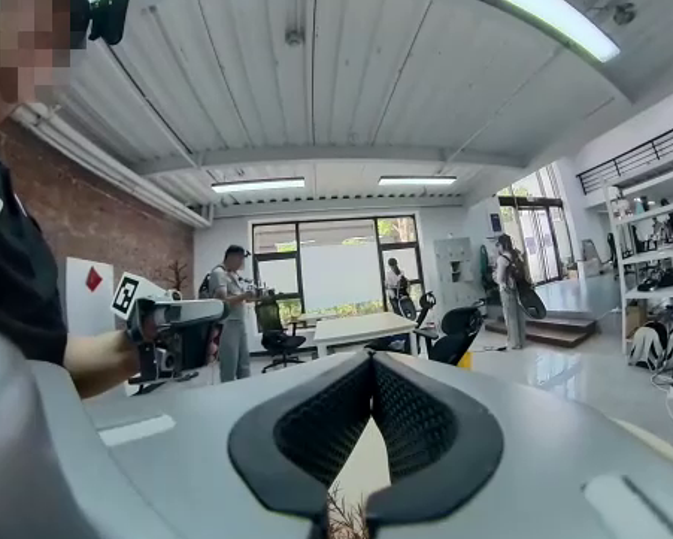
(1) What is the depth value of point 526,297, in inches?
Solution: Roughly 91.2 in from the viewpoint.
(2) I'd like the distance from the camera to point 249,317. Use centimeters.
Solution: I'd say 435.8 cm.
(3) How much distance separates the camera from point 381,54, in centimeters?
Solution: Roughly 123.1 cm.
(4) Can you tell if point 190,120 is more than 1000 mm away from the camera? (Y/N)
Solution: Y
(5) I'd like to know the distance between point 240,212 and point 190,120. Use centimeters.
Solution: Just about 257.8 cm.
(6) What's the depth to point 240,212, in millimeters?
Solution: The depth is 4316 mm.
